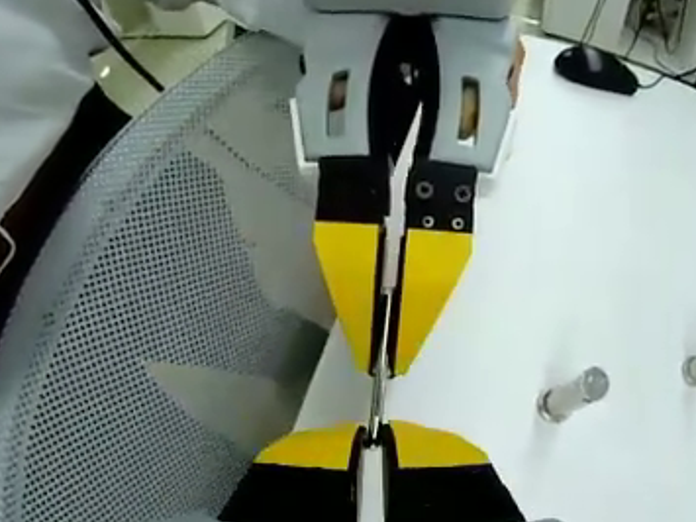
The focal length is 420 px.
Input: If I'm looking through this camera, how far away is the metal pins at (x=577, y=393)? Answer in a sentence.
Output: I'd estimate 0.196 metres.
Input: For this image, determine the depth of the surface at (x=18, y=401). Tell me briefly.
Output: Maybe 0.146 metres.
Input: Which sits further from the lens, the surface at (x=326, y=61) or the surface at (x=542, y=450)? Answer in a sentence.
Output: That would be the surface at (x=542, y=450).
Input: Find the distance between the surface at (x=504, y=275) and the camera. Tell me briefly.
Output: About 0.293 metres.
